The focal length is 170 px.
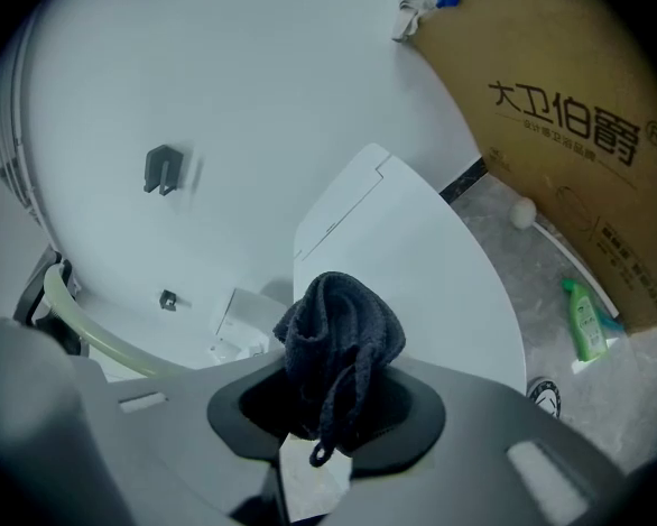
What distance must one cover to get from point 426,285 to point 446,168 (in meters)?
0.662

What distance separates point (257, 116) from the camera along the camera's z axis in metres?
0.409

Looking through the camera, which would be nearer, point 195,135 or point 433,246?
point 433,246

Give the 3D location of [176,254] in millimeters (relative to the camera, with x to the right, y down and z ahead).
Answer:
(-903, -55, 804)

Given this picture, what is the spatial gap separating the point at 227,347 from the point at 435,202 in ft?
6.137

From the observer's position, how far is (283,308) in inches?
35.27

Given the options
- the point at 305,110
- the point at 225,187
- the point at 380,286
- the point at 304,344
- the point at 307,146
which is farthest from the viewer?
the point at 225,187

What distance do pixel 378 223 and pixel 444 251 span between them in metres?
0.135

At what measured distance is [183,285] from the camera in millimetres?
1028

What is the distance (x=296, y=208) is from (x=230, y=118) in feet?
1.334

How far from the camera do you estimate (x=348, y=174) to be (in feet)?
1.472

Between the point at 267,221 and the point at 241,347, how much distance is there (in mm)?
811

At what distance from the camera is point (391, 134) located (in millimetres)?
469

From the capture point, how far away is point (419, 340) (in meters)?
0.164

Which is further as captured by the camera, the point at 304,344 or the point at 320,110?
the point at 320,110

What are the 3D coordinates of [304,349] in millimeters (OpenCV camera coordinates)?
(-11, 40, 73)

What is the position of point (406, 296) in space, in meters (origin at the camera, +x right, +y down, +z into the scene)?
(0.098, 0.042, 0.199)

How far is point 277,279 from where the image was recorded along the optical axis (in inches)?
39.88

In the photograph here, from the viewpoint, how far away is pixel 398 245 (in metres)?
0.236

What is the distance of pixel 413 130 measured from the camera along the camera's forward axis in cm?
45.5

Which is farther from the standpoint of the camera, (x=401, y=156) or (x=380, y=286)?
(x=401, y=156)

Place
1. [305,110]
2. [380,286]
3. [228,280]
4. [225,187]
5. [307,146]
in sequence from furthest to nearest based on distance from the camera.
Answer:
[228,280] → [225,187] → [307,146] → [305,110] → [380,286]

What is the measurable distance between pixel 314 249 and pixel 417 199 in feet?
0.948
